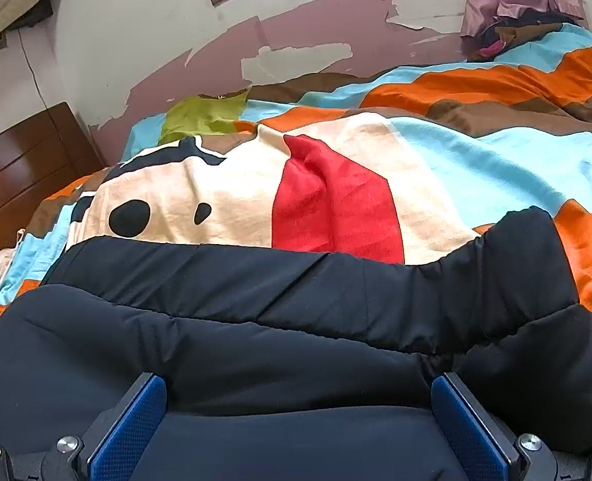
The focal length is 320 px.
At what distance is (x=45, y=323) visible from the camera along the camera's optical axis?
128mm

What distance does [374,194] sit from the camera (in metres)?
0.249

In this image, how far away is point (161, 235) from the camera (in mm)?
352

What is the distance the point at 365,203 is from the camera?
0.799 ft

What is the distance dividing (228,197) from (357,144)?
154mm

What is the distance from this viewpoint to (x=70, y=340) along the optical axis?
12.3cm

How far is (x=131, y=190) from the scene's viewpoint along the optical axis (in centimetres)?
44.3

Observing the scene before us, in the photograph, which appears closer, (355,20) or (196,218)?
(196,218)

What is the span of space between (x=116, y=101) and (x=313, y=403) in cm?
148.8

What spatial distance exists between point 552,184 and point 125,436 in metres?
0.316

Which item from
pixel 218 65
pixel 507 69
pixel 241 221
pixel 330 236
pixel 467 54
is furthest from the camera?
pixel 218 65

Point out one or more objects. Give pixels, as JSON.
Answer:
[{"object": "sleeve", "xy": [524, 269]}]

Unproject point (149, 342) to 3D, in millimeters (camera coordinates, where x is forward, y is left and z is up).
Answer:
(121, 65, -43)

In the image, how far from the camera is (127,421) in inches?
2.90

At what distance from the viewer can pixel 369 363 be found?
0.113 m

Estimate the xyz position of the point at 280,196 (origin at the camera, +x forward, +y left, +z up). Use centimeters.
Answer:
(30.3, 1.5, 4.3)

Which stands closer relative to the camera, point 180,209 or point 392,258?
point 392,258

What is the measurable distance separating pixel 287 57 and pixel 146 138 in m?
0.514
